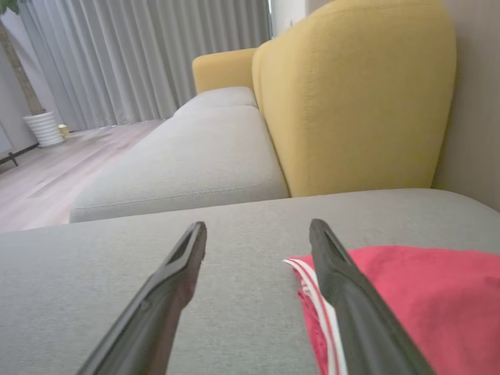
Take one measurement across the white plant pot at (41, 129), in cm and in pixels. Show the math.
True size ≈ 27.5 cm
Edges: (33, 133), (56, 124)
Size in pixels = √((56 - 33)² + (133 - 124)²) = 25 px
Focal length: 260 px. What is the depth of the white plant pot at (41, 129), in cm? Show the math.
Distance = focal length × true size / size in pixels = 260 × 27.5 / 25 = 286.0 cm
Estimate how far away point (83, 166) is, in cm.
209.0
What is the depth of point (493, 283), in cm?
19.8
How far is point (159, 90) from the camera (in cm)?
348.3
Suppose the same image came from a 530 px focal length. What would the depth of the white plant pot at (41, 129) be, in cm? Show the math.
Distance = focal length × true size / size in pixels = 530 × 27.5 / 25 = 583.0 cm
